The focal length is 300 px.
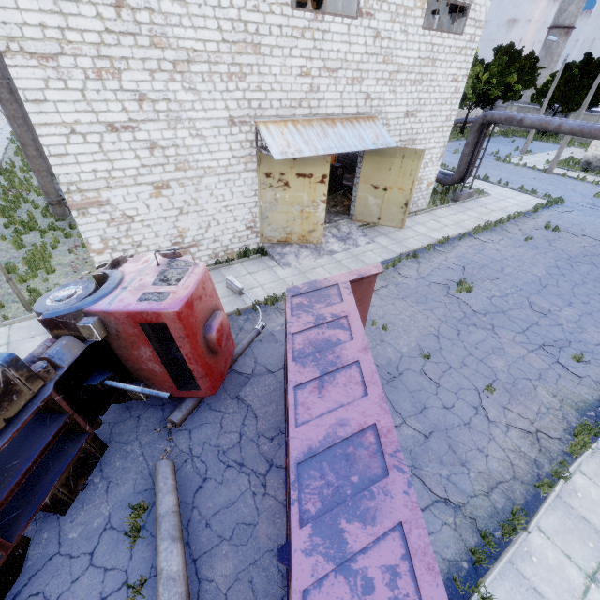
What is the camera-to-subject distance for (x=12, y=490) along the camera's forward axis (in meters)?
4.75

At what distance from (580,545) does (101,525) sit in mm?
9190

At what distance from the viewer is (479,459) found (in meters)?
6.98

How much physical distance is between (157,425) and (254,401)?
2.36 meters

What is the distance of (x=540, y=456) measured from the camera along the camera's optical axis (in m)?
7.11

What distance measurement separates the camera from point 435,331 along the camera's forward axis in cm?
1036

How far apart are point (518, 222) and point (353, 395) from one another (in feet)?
64.6

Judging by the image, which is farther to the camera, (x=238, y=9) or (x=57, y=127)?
(x=238, y=9)

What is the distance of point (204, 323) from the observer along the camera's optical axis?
266 inches

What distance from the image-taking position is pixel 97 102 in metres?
8.38

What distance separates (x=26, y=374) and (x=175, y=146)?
26.3 ft

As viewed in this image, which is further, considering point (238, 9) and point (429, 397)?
point (238, 9)

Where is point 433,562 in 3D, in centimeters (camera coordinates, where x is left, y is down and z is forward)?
(-135, 265, 303)

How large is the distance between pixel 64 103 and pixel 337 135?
8870 millimetres

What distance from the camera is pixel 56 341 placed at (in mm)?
6047

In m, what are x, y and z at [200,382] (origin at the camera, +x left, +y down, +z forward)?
(2.36, 1.96, 7.08)

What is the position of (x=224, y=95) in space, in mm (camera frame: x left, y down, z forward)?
(2504, -6796, 9953)

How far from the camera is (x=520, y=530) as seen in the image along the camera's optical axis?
5.85 meters

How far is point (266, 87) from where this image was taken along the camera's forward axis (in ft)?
34.6

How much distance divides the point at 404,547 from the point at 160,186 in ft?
37.4

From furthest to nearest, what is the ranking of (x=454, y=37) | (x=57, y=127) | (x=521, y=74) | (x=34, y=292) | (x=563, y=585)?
(x=521, y=74)
(x=454, y=37)
(x=34, y=292)
(x=57, y=127)
(x=563, y=585)

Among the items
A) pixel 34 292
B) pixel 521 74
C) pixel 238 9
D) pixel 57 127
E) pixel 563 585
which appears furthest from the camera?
pixel 521 74

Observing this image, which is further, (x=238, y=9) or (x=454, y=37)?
(x=454, y=37)
